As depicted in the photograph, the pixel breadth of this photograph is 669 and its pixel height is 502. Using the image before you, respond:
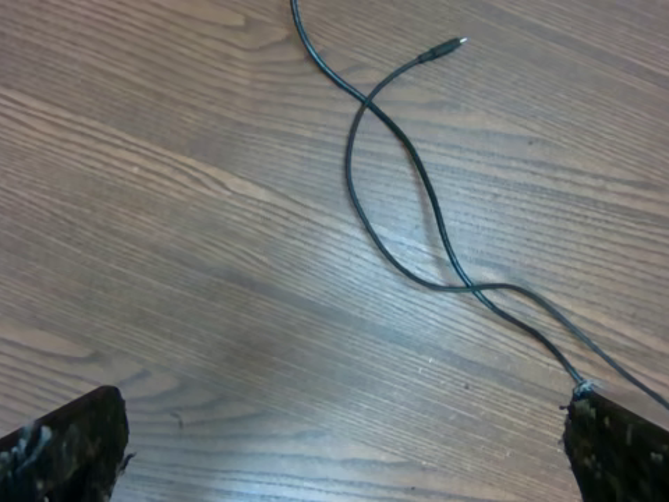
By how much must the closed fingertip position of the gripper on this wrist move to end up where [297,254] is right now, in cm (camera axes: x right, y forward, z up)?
(-3.1, 26.0, 3.1)

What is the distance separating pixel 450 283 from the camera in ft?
1.18

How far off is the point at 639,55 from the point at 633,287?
201 millimetres

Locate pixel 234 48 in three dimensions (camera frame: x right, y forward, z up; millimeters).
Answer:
(-79, 361, 161)

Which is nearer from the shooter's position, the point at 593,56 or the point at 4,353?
the point at 4,353

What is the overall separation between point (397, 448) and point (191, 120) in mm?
303

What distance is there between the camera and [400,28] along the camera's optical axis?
36.9 cm

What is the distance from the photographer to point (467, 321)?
0.36 metres

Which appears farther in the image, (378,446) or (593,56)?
(593,56)

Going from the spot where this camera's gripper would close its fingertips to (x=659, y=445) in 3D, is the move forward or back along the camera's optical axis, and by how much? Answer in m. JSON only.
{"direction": "back", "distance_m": 0.028}

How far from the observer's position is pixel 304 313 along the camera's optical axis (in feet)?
1.16

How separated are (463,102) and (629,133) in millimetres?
147

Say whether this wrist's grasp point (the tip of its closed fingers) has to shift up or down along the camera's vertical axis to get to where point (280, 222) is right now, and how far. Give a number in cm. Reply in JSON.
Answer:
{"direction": "up", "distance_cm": 5.6}

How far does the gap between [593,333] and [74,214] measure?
422mm

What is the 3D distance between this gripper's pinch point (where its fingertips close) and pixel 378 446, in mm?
284

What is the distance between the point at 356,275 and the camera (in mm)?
357

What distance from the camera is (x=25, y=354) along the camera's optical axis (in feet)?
1.12

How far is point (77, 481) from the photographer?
0.08m

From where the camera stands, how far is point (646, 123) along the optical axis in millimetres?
376

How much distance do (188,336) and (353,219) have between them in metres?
0.15

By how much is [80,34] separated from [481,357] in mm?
405

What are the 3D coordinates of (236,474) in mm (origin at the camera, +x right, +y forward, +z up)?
(-74, 345, -170)

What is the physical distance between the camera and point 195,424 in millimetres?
345

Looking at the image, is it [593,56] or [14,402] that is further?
[593,56]

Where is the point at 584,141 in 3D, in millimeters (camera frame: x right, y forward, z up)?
(211, 373, 92)
